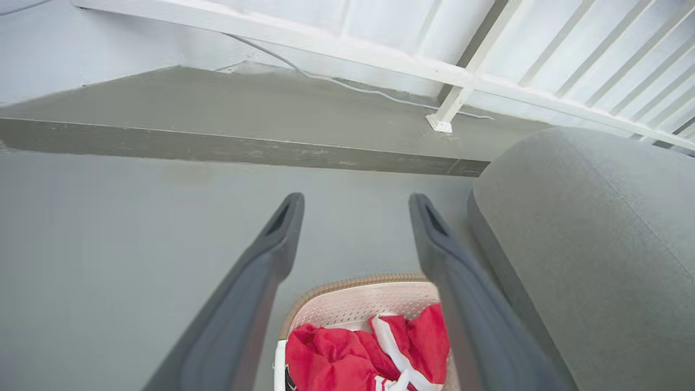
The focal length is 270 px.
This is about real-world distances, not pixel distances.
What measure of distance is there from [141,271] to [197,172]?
0.212m

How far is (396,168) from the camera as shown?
0.713 meters

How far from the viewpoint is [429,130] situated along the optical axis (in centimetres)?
79.9

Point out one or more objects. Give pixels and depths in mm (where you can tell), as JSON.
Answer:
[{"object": "thin cable", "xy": [352, 88]}, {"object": "white railing post", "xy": [440, 124], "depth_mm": 807}]

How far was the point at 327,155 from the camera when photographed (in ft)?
2.042

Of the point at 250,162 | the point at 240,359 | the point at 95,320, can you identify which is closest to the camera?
the point at 240,359

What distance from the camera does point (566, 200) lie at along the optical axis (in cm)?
42.5

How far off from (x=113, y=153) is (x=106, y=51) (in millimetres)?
200

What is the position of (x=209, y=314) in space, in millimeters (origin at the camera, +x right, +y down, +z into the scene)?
(-32, 30, 60)

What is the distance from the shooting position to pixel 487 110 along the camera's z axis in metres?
1.052

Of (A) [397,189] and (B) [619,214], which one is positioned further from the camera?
(A) [397,189]

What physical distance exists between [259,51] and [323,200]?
0.478m

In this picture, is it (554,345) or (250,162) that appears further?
(250,162)

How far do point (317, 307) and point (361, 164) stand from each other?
40.0cm

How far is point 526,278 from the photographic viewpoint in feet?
1.550

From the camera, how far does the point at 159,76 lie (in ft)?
1.897

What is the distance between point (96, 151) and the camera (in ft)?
1.568

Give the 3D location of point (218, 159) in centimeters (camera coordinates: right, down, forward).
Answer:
(-27.2, -5.9, 55.9)
